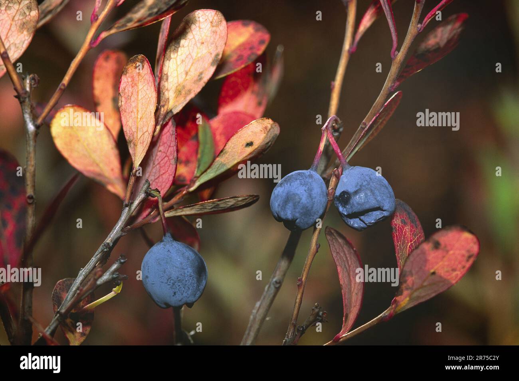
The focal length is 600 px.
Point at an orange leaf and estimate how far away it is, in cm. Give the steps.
Location: (190, 60)
Edges: (155, 133), (214, 10)
Span in pixels = sqrt((214 - 155)**2 + (133 - 10)**2) = 136 px
Real span ~ 1.7 cm
Distance from the camera = focal length * real span / span in pixels = 600 * 1.7 / 136 = 7.5 cm
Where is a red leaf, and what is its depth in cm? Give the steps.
Location: (347, 277)
Edges: (339, 232), (351, 328)
Span in pixels = sqrt((351 - 339)**2 + (328 - 232)**2) = 97 px
Real span ~ 1.2 cm
Distance from the camera = focal length * real span / span in pixels = 600 * 1.2 / 97 = 7.4 cm
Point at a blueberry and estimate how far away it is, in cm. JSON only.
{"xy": [173, 273], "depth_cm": 7.2}
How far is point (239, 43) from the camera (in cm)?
8.8
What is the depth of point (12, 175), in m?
0.081
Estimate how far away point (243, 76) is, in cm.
9.3
